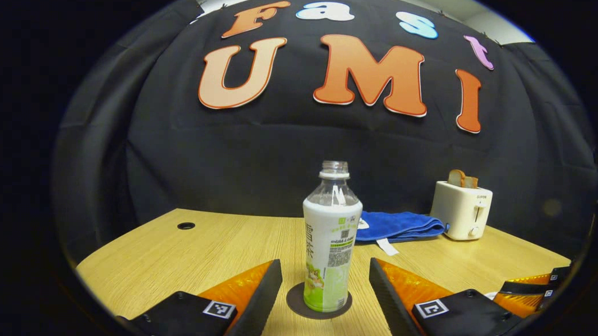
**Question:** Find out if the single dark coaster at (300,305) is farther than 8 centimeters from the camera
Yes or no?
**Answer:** Yes

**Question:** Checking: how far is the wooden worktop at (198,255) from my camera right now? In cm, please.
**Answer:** 31.0 centimeters

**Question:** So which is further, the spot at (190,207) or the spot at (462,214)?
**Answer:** The spot at (190,207)

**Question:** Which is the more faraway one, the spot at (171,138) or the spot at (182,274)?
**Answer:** The spot at (171,138)

